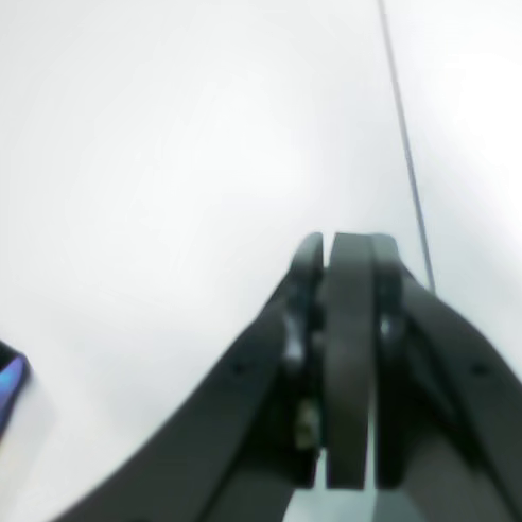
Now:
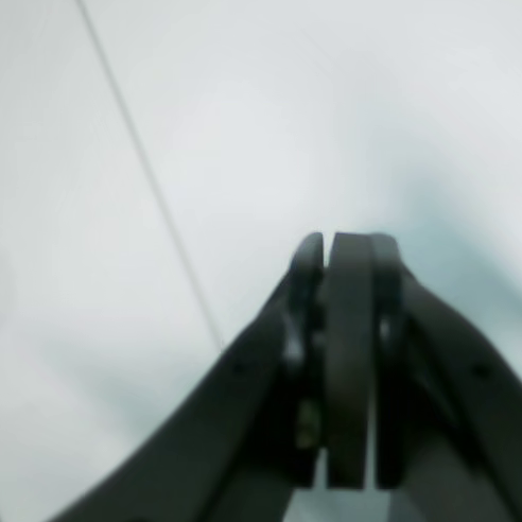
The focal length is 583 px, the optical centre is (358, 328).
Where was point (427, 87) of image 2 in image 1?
out of view
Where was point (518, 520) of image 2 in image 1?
on the gripper
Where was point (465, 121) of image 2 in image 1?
out of view
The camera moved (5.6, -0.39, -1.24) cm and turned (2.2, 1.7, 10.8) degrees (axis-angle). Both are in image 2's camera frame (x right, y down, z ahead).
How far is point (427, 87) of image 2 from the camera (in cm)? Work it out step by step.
Match in image 1: out of view, so can't triangulate
Depth ≈ 17.4 cm
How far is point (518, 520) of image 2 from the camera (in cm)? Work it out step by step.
Match in image 1: it moves with the camera, so can't triangulate
Depth ≈ 6.1 cm
